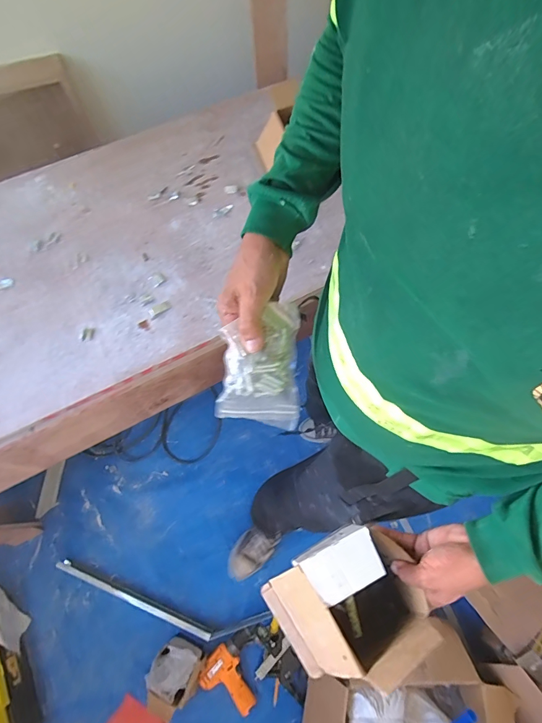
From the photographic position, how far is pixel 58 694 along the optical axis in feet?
3.53

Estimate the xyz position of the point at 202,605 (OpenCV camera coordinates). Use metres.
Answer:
(-0.214, 0.756, 1.158)

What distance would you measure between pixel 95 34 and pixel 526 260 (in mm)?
1327

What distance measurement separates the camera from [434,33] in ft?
0.62

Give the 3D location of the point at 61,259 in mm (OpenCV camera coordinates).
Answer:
(-455, -221, 805)

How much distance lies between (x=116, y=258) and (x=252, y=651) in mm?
1164

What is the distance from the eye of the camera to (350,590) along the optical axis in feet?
1.47

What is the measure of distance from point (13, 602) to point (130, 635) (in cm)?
37.4

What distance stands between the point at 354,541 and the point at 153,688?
2.920 ft

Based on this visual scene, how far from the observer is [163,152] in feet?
2.96

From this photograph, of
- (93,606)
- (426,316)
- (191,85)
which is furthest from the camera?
(191,85)

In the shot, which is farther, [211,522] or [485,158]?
[211,522]

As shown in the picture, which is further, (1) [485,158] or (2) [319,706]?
(2) [319,706]

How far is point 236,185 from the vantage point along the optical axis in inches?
34.14

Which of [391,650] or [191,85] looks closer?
[391,650]

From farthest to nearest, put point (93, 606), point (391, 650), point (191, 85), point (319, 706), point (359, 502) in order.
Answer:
1. point (191, 85)
2. point (93, 606)
3. point (319, 706)
4. point (359, 502)
5. point (391, 650)

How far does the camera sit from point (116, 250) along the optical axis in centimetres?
80.8

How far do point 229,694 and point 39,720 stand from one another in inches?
21.43

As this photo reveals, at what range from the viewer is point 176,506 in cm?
127.3

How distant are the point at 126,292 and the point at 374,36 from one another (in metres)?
0.66

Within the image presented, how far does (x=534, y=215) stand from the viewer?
7.40 inches

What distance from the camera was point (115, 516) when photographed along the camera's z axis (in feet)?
4.12

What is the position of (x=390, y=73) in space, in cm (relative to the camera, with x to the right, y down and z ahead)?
(6.8, -16.4, 21.6)
